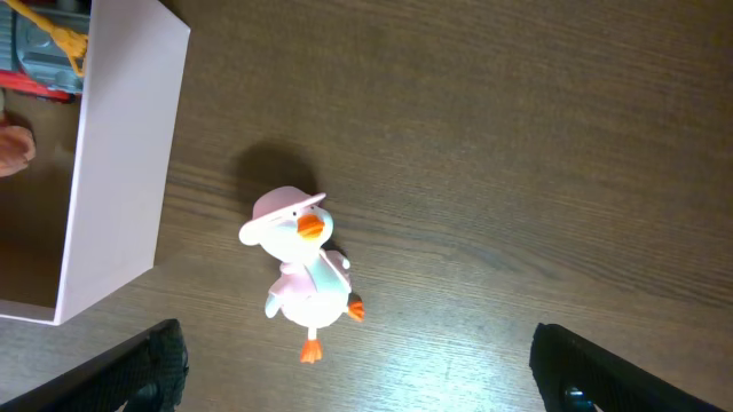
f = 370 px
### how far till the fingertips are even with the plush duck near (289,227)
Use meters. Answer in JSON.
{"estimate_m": 0.145}

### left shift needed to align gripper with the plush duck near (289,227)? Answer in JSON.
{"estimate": true}

